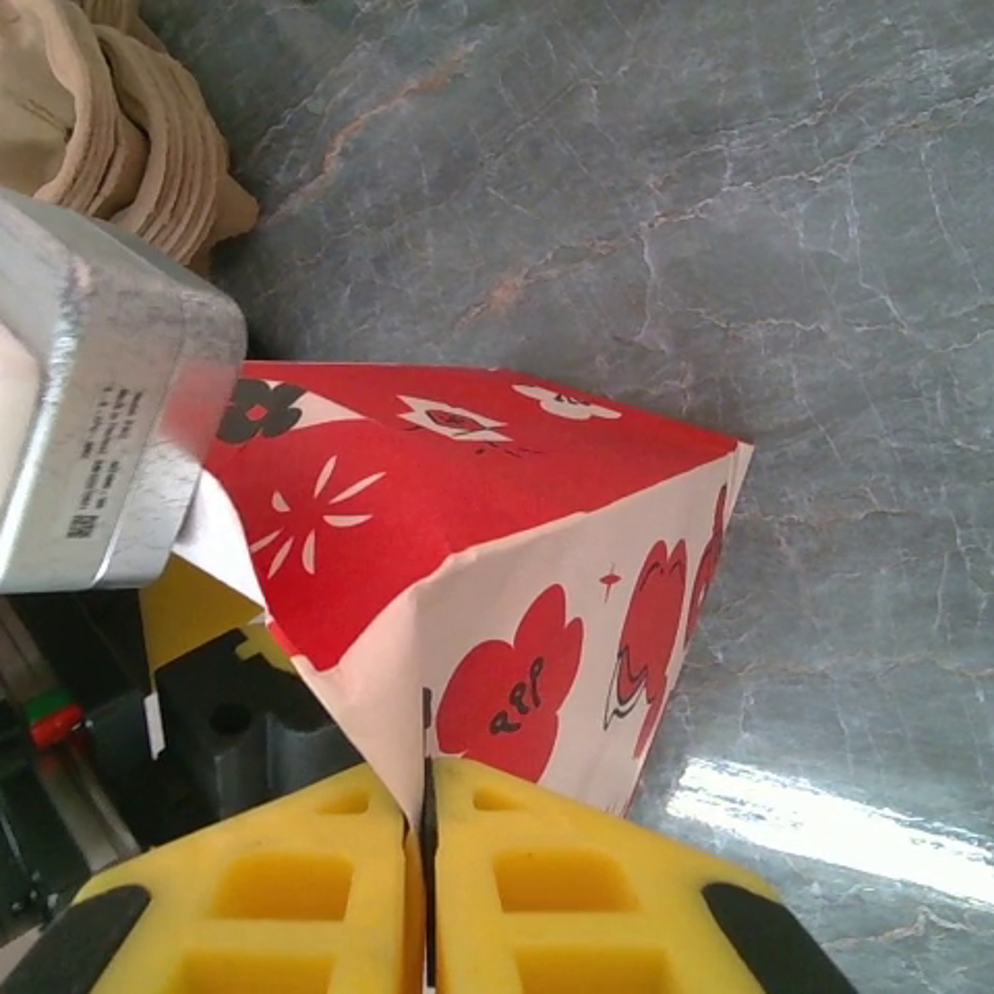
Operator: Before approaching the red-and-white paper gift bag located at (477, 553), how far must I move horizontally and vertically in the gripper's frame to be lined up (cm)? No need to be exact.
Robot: 1 cm to the right and 2 cm up.
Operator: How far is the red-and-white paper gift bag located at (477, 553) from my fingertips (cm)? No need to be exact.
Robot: About 3 cm.
